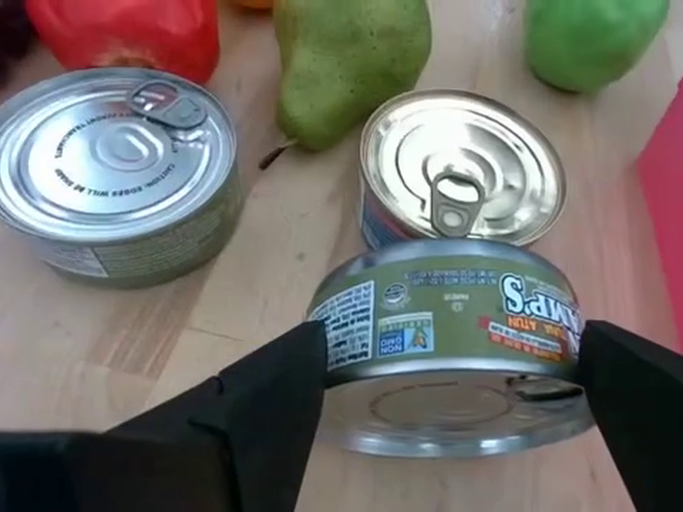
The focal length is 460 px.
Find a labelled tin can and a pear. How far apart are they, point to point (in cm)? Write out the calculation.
Labelled tin can: pixel (463, 175), depth ≈ 18.3 cm
Pear: pixel (355, 43), depth ≈ 20.2 cm
Gap in the image plane ≈ 7.7 cm
Depth gap = 20.2 − 18.3 = 1.9 cm
Distance = √(gap in the image plane² + depth gap²) = √(7.7² + 1.9²) = 7.9 cm
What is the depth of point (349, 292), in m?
0.11
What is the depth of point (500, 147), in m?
0.20
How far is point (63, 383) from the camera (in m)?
0.16
